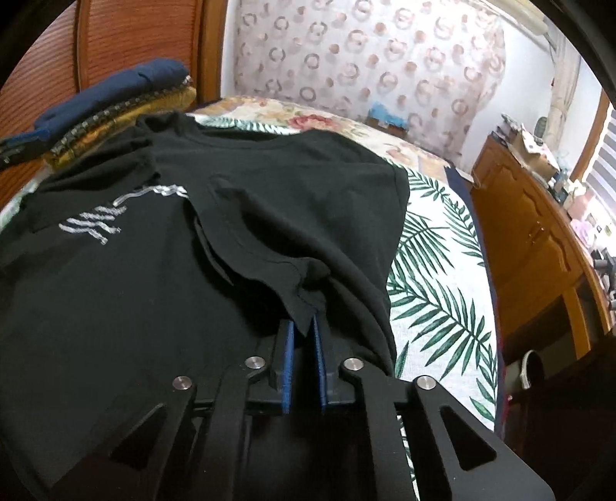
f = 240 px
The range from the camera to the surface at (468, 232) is 22.0 centimeters.
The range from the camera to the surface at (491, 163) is 131.6 centimeters.
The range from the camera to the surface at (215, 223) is 15.4 centimeters.
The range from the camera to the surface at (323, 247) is 13.8 centimeters.
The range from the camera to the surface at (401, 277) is 16.8 centimeters.
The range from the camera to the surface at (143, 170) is 18.5 centimeters.
